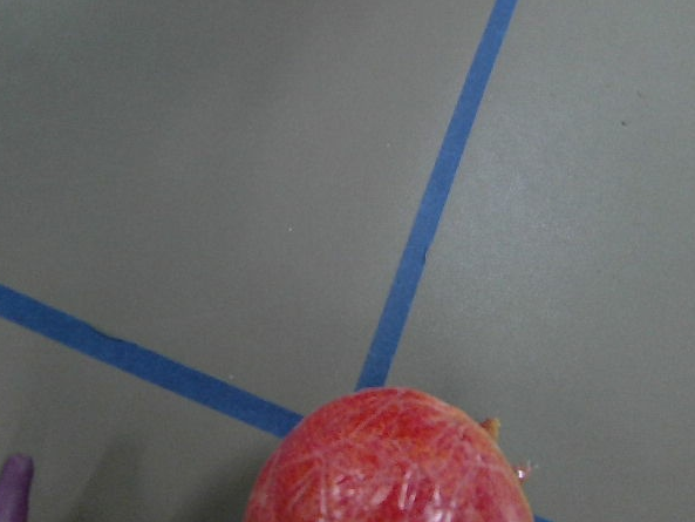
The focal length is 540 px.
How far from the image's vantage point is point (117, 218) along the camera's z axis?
204 millimetres

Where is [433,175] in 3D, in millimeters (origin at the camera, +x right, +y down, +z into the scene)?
(37, -37, 234)

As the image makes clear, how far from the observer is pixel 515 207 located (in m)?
0.24

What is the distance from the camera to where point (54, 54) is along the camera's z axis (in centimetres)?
21.8

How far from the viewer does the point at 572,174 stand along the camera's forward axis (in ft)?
0.81

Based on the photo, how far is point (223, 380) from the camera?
19.5cm

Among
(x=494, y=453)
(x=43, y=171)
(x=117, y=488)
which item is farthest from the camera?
(x=43, y=171)

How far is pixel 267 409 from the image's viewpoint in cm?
19.5

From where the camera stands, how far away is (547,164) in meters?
0.25

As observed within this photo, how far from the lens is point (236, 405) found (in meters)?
0.19

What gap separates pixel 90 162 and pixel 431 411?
15.8cm

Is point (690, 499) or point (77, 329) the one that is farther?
point (690, 499)

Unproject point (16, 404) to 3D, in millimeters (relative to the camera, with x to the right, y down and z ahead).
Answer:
(-111, 48, 180)

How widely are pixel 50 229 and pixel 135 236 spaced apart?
0.098 feet

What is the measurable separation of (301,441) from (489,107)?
0.585ft

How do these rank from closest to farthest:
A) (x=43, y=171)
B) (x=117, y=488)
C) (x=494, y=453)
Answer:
1. (x=494, y=453)
2. (x=117, y=488)
3. (x=43, y=171)

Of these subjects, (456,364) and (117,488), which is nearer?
(117,488)

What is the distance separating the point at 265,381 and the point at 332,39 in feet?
0.51

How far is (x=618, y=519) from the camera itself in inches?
8.14

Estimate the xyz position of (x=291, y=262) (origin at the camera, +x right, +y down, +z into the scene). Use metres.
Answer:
(-0.022, 0.000, 0.212)

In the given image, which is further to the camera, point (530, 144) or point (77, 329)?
point (530, 144)

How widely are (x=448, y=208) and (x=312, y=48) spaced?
3.70 inches

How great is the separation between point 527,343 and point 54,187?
195 mm
